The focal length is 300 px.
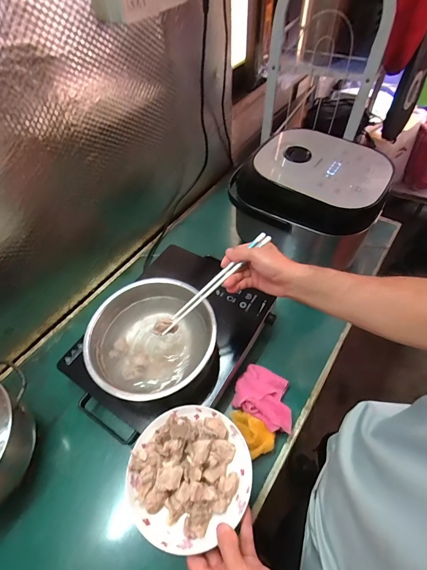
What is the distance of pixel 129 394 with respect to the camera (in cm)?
48.4

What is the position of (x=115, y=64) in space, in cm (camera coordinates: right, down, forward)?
(-19.6, -44.0, 59.3)

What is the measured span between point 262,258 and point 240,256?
0.042 m

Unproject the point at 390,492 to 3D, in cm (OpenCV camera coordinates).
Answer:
(15.6, 18.3, 26.1)

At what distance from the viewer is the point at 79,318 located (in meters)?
0.760

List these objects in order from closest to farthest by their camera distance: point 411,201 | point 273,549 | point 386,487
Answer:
1. point 386,487
2. point 273,549
3. point 411,201

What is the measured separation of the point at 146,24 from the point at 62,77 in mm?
219

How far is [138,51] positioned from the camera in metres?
0.621

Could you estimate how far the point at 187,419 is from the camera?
46.6 centimetres

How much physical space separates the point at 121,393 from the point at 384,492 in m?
0.373

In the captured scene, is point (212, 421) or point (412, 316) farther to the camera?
point (212, 421)

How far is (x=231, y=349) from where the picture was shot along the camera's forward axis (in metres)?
0.685

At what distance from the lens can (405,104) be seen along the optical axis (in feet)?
3.332

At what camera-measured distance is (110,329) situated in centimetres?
62.3

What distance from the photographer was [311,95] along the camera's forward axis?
1511mm

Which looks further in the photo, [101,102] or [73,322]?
[73,322]

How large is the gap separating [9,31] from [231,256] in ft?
1.519

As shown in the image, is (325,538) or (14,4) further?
(14,4)

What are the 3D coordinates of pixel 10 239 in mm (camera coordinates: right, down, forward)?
(-393, -88, 574)

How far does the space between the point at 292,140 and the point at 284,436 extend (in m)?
0.661

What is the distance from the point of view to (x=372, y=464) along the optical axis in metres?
0.303

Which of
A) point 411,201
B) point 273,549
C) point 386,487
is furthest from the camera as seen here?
point 411,201

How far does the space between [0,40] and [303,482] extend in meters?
1.489
